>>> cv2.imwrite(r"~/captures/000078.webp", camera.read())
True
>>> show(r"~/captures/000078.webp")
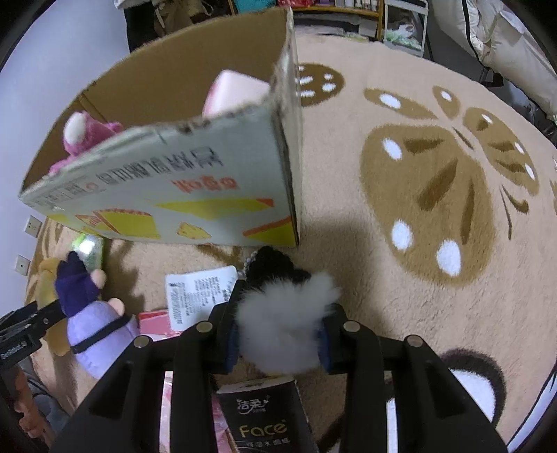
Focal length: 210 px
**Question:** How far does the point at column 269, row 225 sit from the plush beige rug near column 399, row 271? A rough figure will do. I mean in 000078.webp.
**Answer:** 0.09 metres

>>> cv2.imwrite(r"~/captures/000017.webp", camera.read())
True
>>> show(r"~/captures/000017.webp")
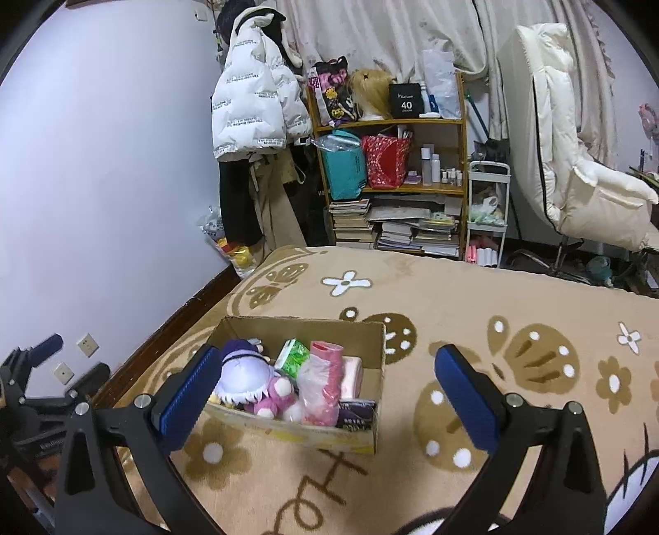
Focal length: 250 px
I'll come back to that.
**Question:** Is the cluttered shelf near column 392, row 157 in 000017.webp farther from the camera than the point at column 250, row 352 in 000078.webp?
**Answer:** yep

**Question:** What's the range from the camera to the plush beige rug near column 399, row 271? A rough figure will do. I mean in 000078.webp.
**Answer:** 0.13 metres

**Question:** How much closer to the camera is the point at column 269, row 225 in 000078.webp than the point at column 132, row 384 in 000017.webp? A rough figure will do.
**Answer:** 0.78 metres

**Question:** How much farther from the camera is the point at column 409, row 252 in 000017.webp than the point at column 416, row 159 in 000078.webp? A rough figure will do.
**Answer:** 1.07 metres

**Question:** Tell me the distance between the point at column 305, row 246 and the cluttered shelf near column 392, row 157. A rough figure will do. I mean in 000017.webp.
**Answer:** 0.63 metres

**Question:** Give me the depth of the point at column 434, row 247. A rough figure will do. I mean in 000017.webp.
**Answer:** 1.18 metres

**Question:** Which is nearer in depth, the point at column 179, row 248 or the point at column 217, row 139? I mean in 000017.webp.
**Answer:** the point at column 217, row 139

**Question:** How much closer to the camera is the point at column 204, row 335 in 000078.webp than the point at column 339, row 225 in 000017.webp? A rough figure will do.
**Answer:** 1.21 metres

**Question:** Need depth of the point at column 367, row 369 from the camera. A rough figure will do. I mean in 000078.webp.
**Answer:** 0.05 metres

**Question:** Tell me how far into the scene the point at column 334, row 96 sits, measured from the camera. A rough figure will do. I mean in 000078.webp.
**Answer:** 0.19 metres

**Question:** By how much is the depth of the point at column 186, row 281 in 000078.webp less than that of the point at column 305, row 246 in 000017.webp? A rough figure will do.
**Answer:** 1.19 metres

